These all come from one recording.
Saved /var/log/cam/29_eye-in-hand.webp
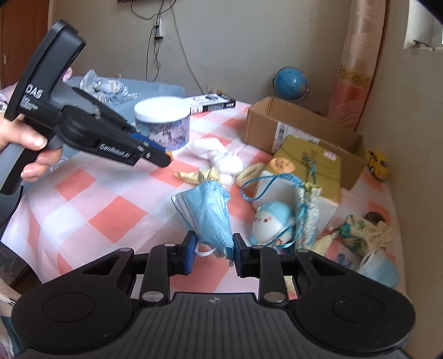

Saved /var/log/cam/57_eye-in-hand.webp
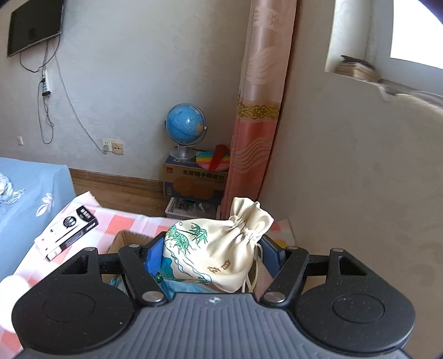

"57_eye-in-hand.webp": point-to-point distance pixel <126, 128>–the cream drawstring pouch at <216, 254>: 126 cm
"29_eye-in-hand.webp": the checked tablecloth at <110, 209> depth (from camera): 23 cm
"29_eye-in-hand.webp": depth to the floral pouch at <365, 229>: 22 cm
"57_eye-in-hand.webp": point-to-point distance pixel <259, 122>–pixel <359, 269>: 69 cm
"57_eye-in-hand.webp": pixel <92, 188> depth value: 133 cm
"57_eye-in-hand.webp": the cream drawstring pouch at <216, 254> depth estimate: 12 cm
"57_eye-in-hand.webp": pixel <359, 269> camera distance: 6 cm
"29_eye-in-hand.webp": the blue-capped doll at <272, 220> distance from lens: 19 cm
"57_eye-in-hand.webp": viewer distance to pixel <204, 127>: 100 cm
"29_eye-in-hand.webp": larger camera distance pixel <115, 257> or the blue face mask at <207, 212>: The blue face mask at <207, 212>
